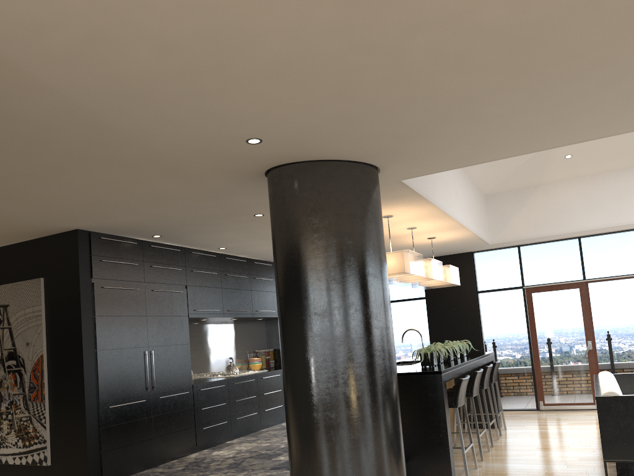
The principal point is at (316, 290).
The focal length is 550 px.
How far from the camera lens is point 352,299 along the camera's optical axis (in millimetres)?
3895

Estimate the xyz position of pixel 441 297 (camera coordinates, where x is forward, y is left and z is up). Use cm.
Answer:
(965, -219, -13)

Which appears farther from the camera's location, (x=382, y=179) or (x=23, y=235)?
(x=23, y=235)

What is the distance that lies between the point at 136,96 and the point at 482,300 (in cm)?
776

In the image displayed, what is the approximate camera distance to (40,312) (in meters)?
5.54

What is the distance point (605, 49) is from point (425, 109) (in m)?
0.94

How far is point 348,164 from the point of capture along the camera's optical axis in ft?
13.1

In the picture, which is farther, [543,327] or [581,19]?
[543,327]

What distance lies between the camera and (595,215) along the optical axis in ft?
26.7

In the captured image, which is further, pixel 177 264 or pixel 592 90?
pixel 177 264

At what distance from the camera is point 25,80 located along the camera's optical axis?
2.49 metres

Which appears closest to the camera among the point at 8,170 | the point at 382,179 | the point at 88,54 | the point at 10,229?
the point at 88,54

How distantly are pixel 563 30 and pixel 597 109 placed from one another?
1161mm

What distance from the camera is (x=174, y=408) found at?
6.30 meters

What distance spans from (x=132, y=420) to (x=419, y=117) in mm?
4262

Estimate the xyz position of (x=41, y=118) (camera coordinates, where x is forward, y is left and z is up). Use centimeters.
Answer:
(289, 145, 91)

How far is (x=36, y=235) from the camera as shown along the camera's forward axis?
5561 millimetres

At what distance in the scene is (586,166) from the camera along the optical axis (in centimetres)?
799

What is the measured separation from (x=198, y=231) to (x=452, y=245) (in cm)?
425

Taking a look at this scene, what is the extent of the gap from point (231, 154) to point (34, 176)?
4.58 feet

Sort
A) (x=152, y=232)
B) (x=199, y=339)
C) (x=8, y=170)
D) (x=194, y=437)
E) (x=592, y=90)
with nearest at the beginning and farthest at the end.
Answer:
1. (x=592, y=90)
2. (x=8, y=170)
3. (x=152, y=232)
4. (x=194, y=437)
5. (x=199, y=339)

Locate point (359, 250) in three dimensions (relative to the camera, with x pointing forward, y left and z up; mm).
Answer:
(3966, -308, 288)

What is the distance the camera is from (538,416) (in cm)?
841
